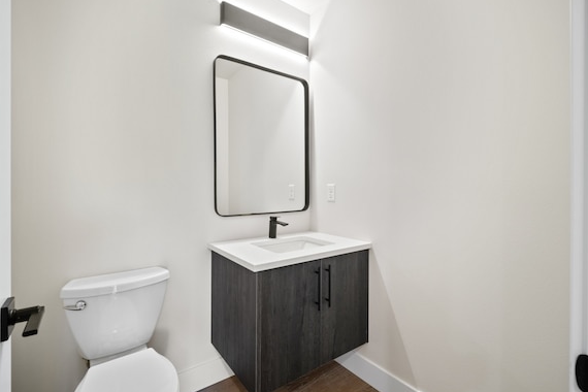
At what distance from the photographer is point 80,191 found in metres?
1.33

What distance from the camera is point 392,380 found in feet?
5.48

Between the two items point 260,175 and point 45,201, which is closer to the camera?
point 45,201

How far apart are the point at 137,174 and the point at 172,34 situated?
856 millimetres

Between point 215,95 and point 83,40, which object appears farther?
point 215,95

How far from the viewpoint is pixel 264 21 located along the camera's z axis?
1.92m

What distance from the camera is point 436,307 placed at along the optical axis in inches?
58.6

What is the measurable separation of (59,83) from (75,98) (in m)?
0.09

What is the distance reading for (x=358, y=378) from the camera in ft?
6.09

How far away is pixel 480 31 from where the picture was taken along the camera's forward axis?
1.31m

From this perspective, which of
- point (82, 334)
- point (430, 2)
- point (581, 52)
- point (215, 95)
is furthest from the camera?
point (215, 95)

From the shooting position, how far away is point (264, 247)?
1850 mm

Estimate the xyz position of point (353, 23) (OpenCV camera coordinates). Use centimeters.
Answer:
(39, -117, 189)

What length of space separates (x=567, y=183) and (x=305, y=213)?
150 centimetres

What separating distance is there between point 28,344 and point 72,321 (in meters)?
0.28

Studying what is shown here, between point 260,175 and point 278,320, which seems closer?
point 278,320

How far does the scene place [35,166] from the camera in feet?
4.00

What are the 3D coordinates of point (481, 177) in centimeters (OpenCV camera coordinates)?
(85, -8, 132)

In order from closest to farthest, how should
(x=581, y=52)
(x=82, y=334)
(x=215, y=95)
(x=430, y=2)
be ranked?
(x=581, y=52), (x=82, y=334), (x=430, y=2), (x=215, y=95)

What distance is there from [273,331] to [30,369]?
1.13 m

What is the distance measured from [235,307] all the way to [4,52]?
4.42 ft

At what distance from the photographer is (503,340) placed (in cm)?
126

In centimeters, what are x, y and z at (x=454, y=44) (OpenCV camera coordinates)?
(78, -74, 139)
